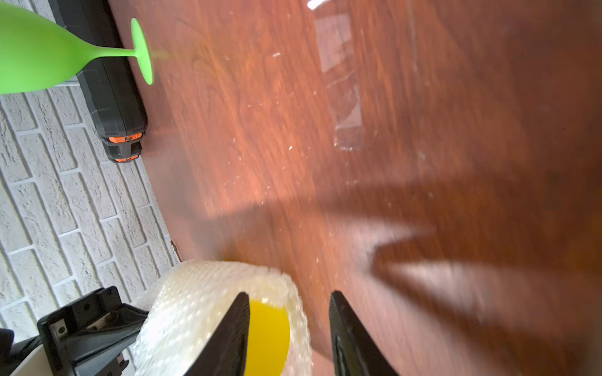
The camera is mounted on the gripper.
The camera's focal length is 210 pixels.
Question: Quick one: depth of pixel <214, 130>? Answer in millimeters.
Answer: Approximately 176 mm

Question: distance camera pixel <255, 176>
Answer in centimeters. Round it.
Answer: Approximately 15 cm

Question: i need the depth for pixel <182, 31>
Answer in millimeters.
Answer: Approximately 166 mm

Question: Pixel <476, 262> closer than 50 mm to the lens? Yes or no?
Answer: No

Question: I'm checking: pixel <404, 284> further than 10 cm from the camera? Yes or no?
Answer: No

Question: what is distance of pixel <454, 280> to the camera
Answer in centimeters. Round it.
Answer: Approximately 7 cm

